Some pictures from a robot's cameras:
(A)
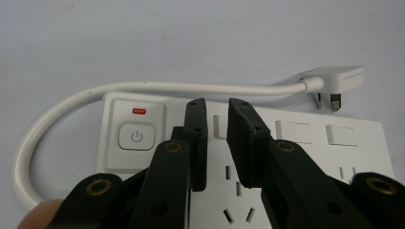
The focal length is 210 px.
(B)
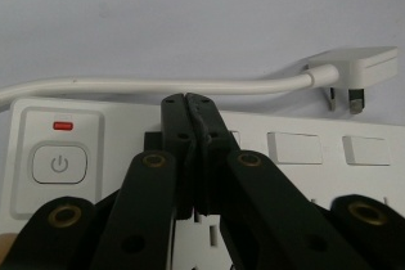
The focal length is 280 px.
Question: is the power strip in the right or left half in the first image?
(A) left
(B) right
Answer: (B)

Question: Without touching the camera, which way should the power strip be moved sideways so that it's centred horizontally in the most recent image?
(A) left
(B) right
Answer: (B)

